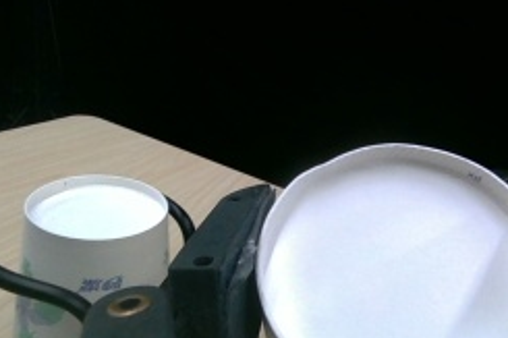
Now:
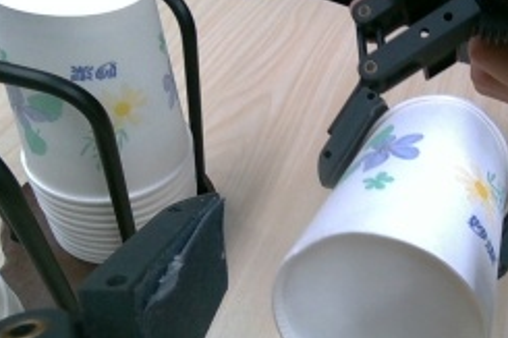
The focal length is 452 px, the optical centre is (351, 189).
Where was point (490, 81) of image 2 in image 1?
hidden
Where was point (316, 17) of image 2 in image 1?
hidden
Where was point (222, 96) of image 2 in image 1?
hidden
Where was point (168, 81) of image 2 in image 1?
hidden
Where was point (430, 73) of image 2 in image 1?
hidden
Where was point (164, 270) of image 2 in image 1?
on the gripper
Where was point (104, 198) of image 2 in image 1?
out of view
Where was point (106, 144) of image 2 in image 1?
out of view
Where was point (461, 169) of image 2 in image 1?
out of view
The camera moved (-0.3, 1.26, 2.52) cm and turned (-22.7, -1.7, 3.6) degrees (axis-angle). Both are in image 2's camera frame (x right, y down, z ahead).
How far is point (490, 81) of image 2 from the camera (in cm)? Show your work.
Same point in image 1: hidden, so can't triangulate
Estimated depth ≈ 20.8 cm
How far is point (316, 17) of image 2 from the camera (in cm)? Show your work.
Same point in image 1: hidden, so can't triangulate
Estimated depth ≈ 46.6 cm
